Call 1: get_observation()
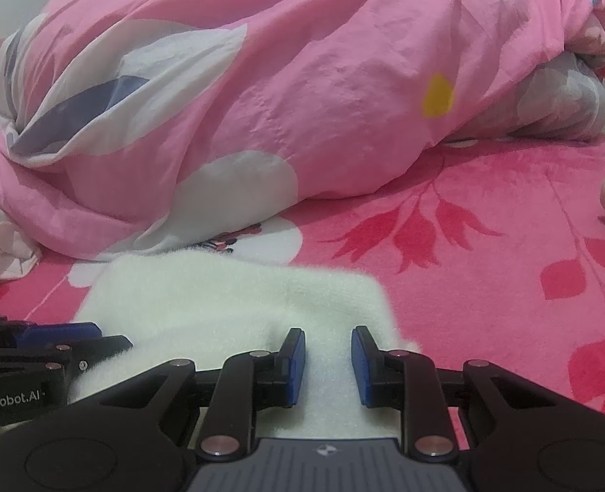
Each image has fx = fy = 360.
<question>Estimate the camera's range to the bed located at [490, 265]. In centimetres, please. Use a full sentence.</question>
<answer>From the viewpoint of this photo, the bed located at [490, 265] is 25.4 cm away.</answer>
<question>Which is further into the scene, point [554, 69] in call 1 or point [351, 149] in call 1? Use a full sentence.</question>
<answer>Of point [554, 69] in call 1 and point [351, 149] in call 1, the one farther from the camera is point [554, 69] in call 1.</answer>
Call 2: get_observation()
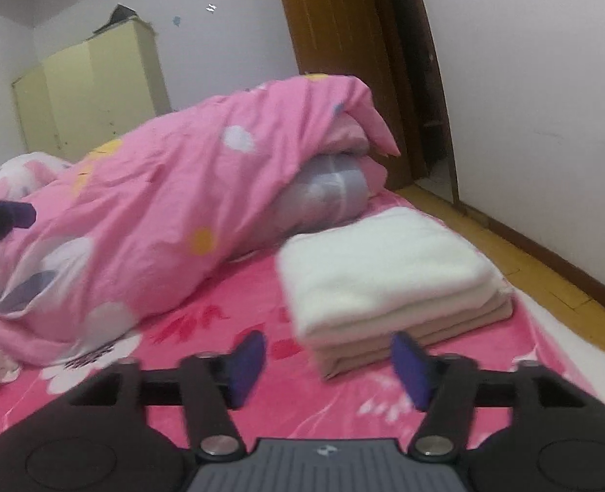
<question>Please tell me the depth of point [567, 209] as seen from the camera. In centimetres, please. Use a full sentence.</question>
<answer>From where the picture was taken, point [567, 209] is about 107.9 cm away.</answer>
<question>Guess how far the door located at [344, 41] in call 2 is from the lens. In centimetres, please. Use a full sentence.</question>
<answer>From where the picture was taken, the door located at [344, 41] in call 2 is about 222.9 cm away.</answer>
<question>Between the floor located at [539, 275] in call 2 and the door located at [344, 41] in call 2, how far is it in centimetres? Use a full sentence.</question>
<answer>Measured point to point, the door located at [344, 41] in call 2 and the floor located at [539, 275] in call 2 are 194.7 cm apart.</answer>
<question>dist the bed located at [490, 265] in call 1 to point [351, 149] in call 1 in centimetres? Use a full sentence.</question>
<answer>Measured point to point, the bed located at [490, 265] in call 1 and point [351, 149] in call 1 are 15.9 cm apart.</answer>
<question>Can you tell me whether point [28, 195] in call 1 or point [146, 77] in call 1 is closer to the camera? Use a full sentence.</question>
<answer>Measured from the camera, the closer of point [28, 195] in call 1 and point [146, 77] in call 1 is point [146, 77] in call 1.</answer>
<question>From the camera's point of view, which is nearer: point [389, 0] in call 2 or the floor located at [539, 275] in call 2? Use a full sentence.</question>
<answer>Between point [389, 0] in call 2 and the floor located at [539, 275] in call 2, the one closer to the camera is the floor located at [539, 275] in call 2.</answer>
